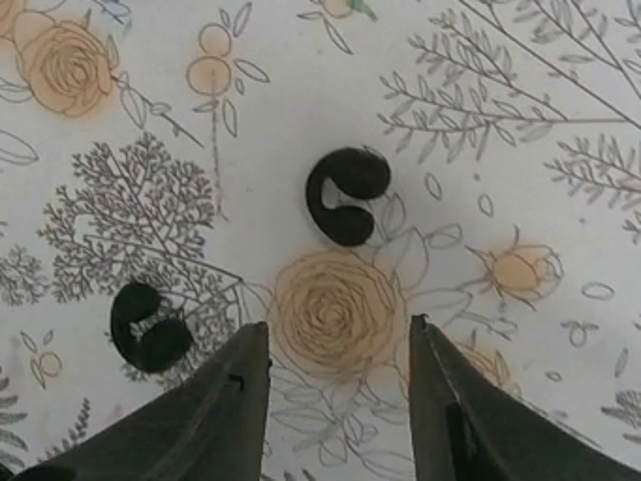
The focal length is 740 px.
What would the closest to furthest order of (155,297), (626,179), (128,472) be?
1. (128,472)
2. (626,179)
3. (155,297)

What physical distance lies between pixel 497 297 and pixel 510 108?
2.10 inches

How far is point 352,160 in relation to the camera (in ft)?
0.680

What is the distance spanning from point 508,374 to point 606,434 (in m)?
0.033

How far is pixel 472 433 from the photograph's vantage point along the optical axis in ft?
0.291

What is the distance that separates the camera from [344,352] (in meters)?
0.218

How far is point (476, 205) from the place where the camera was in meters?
0.206

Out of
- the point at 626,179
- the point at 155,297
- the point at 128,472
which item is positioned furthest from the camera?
the point at 155,297

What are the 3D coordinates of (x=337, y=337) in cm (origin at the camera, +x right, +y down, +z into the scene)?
(0.5, 2.8, 21.7)

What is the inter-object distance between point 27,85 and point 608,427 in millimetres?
197

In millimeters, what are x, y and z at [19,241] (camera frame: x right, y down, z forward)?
(-92, 0, 228)

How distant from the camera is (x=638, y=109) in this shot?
0.645 ft

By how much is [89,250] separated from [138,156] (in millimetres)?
33

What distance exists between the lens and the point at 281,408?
0.731 feet

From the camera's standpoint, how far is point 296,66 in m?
0.208

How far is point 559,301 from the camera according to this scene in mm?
207

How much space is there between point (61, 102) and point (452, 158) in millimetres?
115

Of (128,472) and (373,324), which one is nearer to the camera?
(128,472)

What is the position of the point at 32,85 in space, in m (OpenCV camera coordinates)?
(-0.085, -0.046, 0.220)

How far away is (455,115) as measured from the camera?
0.204m

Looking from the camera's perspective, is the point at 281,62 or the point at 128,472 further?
the point at 281,62

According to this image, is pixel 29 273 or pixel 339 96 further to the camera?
pixel 29 273
